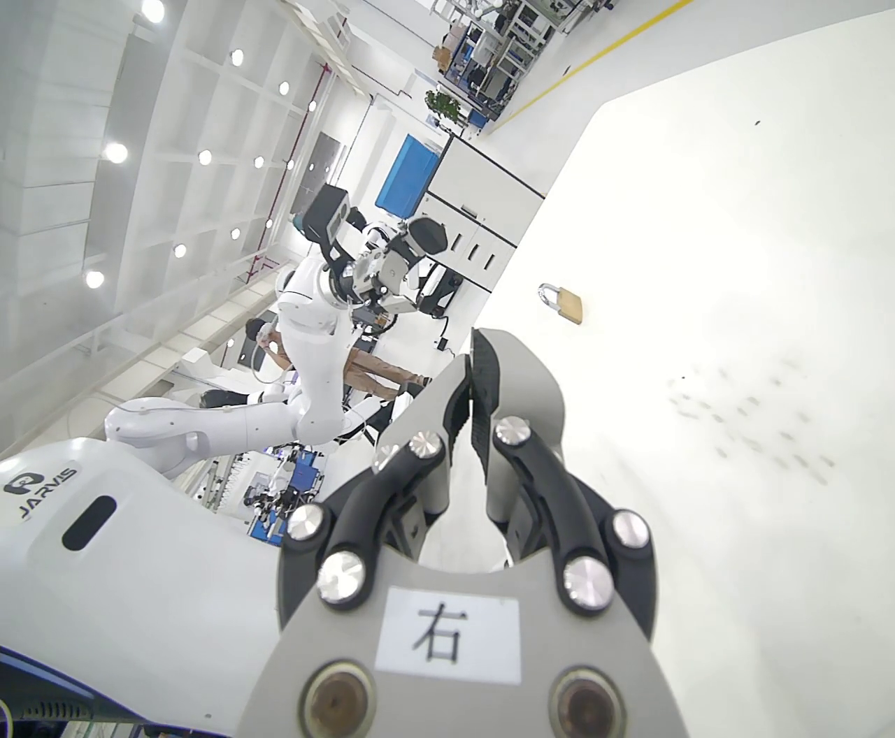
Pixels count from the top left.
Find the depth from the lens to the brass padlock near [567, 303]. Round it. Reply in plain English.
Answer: From the viewpoint of this photo, the brass padlock near [567, 303] is 43 centimeters away.
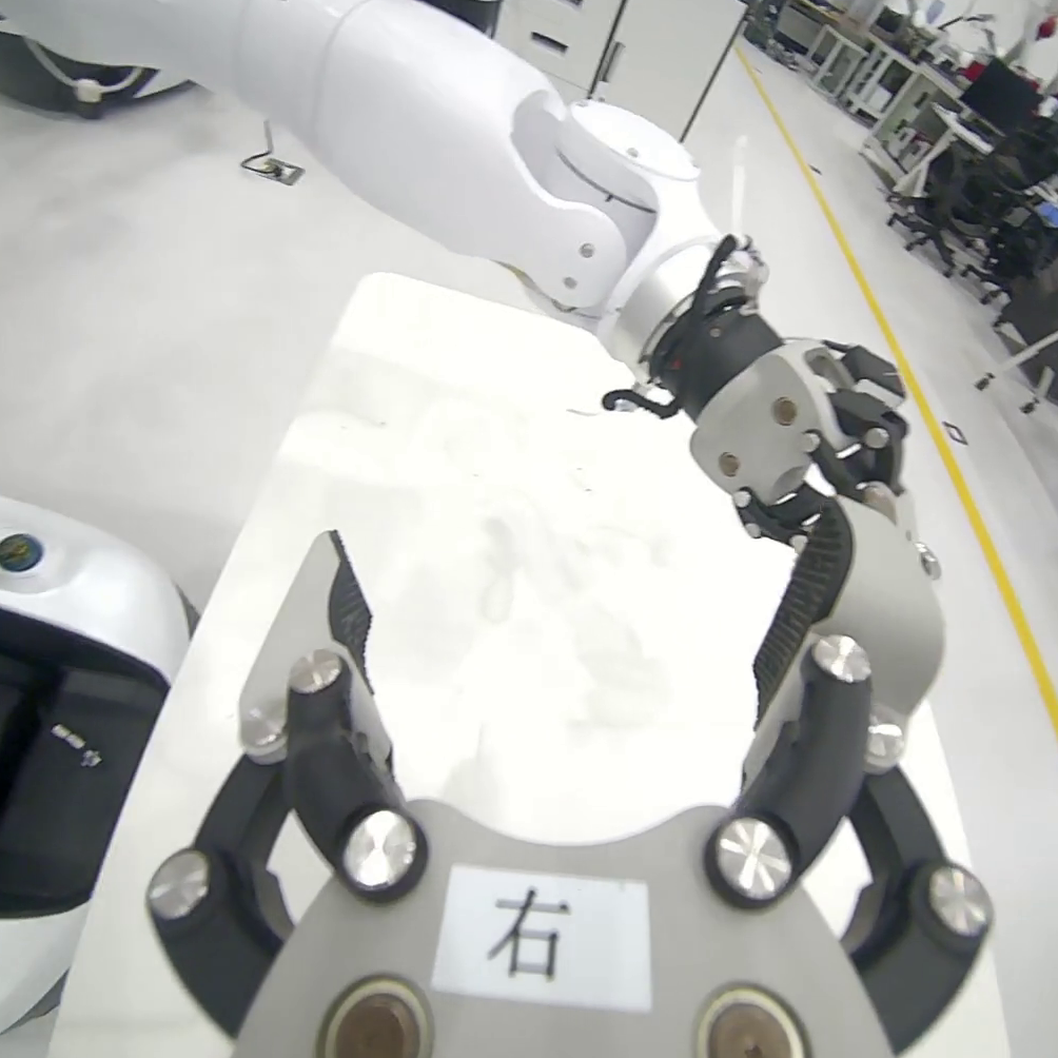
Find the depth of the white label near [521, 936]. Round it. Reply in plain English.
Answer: From the viewpoint of this photo, the white label near [521, 936] is 5 centimeters away.
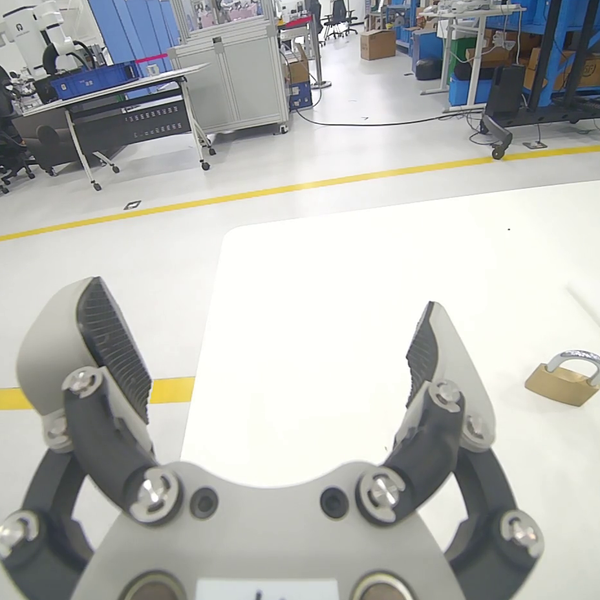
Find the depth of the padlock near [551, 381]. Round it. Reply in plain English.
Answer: From the viewpoint of this photo, the padlock near [551, 381] is 25 centimeters away.
